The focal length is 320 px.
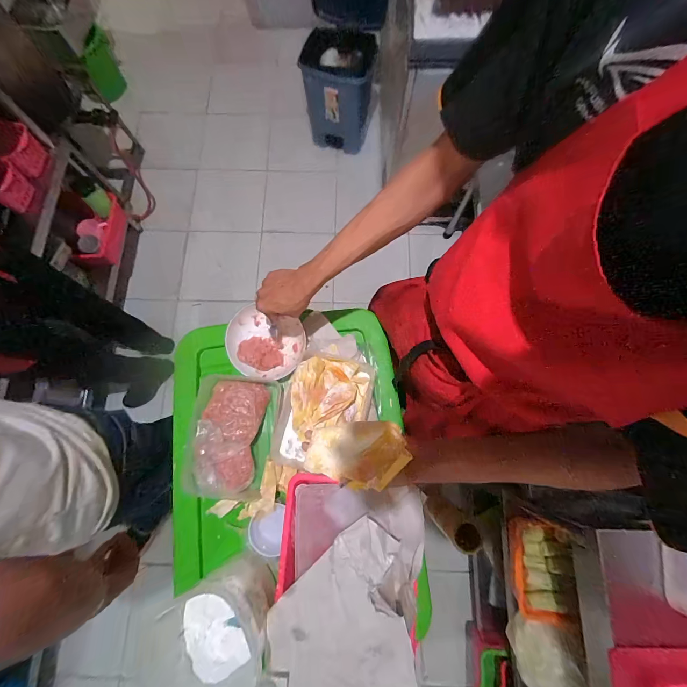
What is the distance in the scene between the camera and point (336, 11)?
5.181 feet

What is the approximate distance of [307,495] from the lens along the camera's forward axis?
0.590m

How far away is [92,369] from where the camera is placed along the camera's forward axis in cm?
137.8

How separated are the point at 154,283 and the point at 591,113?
1918 millimetres

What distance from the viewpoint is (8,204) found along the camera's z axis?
1134 millimetres

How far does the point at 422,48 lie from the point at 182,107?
1.713 meters

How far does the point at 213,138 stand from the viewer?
1.964 meters

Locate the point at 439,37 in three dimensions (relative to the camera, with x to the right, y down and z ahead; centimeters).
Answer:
(27.3, -86.6, 89.4)

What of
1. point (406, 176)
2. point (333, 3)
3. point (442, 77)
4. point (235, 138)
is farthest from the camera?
point (235, 138)

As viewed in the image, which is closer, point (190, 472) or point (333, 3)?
point (190, 472)

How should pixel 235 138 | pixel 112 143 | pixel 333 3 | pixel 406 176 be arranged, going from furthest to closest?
pixel 235 138 → pixel 112 143 → pixel 333 3 → pixel 406 176

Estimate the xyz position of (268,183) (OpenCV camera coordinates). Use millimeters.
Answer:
(-451, -961, 1895)

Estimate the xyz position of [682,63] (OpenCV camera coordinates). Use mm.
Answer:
(175, -145, 163)

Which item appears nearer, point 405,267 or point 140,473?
point 140,473

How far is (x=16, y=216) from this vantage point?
117.3 cm

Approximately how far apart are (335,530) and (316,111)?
1.858 metres

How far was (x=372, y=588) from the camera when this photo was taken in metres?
0.463

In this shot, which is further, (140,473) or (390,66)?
(390,66)

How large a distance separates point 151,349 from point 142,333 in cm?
10.1

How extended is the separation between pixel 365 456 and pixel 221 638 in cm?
46.5

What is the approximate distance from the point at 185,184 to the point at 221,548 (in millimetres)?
1953

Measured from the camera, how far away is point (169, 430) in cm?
76.4

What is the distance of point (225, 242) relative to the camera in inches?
73.03
